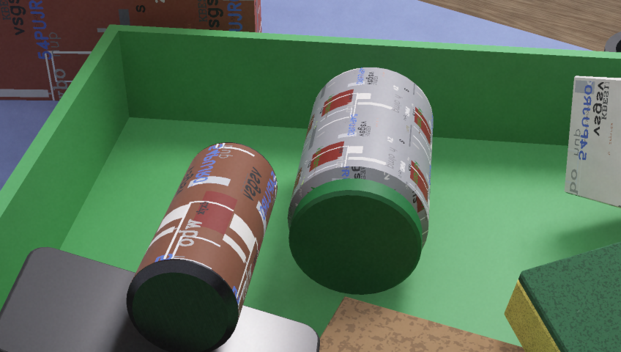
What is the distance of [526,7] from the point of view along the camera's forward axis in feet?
7.616

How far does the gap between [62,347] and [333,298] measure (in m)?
0.177

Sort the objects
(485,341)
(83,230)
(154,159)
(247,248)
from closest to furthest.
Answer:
(247,248) < (485,341) < (83,230) < (154,159)

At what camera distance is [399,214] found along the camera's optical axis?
53.2 centimetres

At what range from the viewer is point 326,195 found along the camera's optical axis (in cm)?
53.3

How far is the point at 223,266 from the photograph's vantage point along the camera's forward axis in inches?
17.83

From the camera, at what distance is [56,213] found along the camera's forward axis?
601 millimetres

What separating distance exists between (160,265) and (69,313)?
0.057 m

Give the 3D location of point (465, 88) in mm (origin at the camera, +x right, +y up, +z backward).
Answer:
(109, 62, -690)

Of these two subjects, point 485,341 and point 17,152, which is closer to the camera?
point 485,341

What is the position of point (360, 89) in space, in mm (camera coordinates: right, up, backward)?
(31, 54, -611)

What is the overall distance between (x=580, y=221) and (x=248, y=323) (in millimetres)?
250

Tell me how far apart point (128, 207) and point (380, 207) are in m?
0.196

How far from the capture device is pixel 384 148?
560 millimetres

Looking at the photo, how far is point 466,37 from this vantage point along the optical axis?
0.853 meters

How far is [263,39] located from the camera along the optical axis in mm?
688

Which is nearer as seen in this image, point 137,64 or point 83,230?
point 83,230
